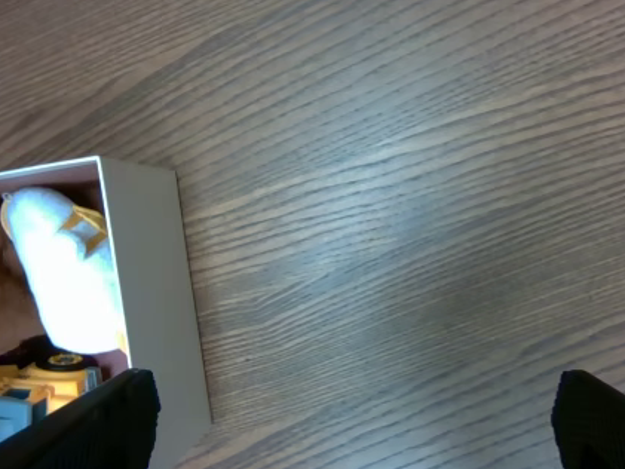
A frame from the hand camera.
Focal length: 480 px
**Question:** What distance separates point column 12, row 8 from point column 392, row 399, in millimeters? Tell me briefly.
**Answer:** The 3D distance between point column 12, row 8 and point column 392, row 399 comes to 420mm.

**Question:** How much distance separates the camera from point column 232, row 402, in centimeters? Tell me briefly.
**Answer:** In this image, the depth of point column 232, row 402 is roughly 36.5cm.

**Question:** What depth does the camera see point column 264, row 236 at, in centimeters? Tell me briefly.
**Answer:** The distance between the lens and point column 264, row 236 is 35.6cm.

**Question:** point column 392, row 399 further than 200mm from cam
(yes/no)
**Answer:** yes

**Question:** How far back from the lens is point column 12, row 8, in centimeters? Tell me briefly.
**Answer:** The z-distance from the camera to point column 12, row 8 is 39.1cm.

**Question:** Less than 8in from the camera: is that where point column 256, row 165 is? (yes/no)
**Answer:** no

